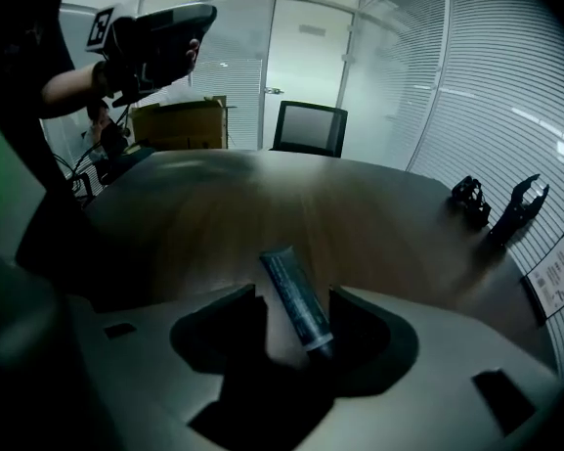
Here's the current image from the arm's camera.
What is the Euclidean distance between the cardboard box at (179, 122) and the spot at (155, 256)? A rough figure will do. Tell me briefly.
They're about 196 cm apart.
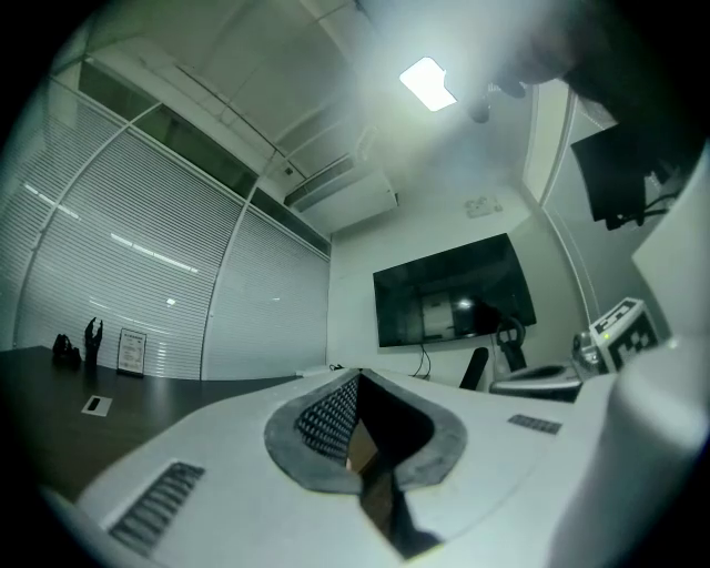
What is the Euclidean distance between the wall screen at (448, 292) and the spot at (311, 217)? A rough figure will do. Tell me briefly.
They're about 184 cm apart.
